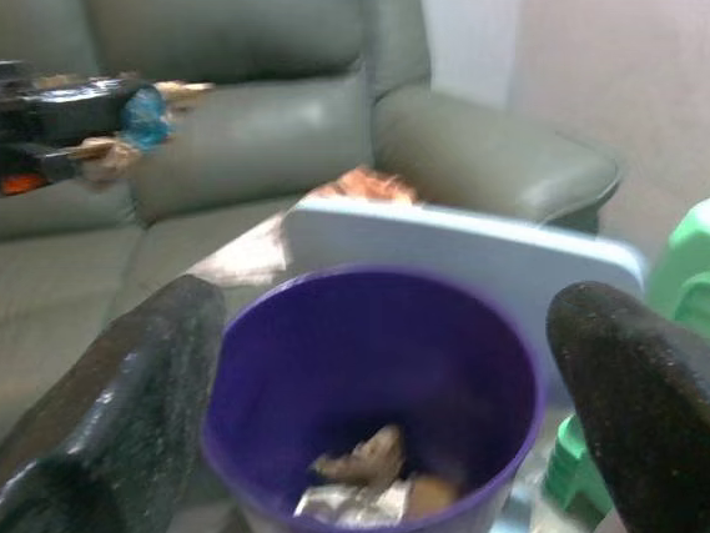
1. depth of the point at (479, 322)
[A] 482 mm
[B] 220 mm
A
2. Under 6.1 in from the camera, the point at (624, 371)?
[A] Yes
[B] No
A
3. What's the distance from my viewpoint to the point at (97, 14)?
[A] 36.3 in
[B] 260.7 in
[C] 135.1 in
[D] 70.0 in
A
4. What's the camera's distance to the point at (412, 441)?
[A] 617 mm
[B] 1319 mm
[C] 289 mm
A
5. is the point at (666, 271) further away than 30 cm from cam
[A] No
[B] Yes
B
